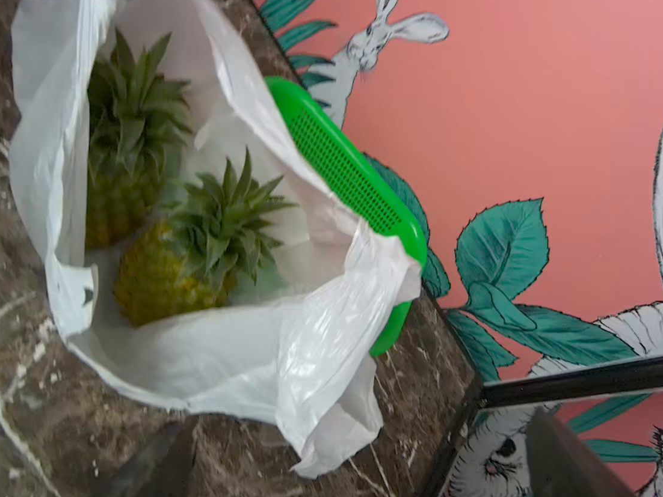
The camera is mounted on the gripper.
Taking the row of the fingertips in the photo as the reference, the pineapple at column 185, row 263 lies above it.
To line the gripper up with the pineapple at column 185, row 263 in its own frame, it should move 13.9 centimeters left and 9.4 centimeters down.
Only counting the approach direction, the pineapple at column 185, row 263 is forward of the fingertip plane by 21.0 centimeters.
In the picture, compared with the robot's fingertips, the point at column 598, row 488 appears lower.
